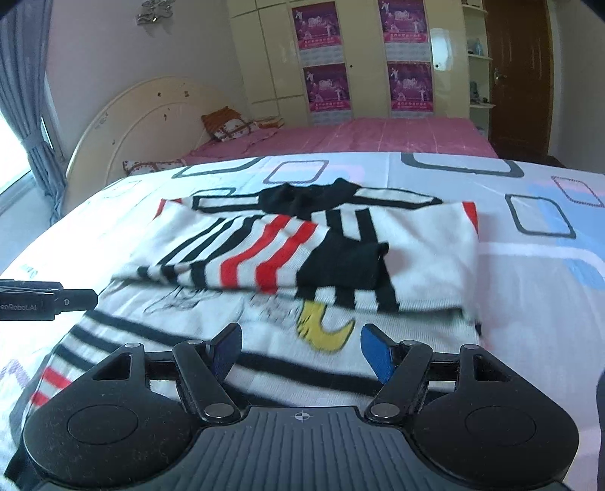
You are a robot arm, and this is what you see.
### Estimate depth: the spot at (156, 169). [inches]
Approx. 50.8 inches

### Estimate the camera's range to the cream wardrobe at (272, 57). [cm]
Approx. 207.7 centimetres

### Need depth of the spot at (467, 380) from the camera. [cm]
Approx. 6.2 centimetres

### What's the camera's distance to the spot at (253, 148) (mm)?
Approx. 1746 millimetres

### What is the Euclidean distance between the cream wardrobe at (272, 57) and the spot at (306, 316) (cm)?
Approx. 266.5 centimetres

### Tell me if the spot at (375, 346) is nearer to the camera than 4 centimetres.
No

